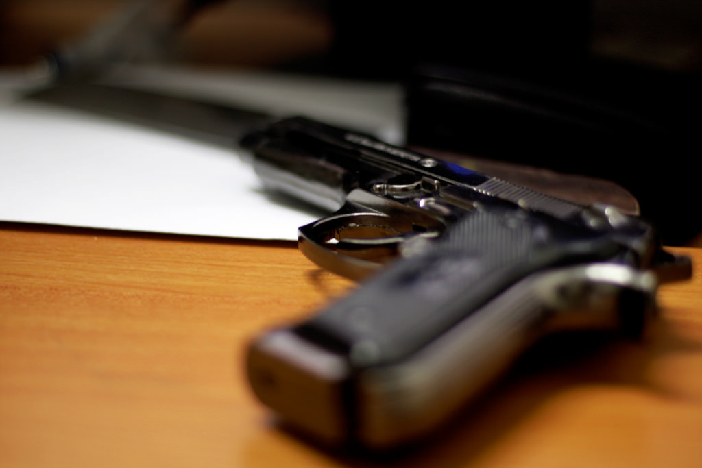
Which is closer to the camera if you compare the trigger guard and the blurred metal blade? The trigger guard.
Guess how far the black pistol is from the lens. 9.9 inches.
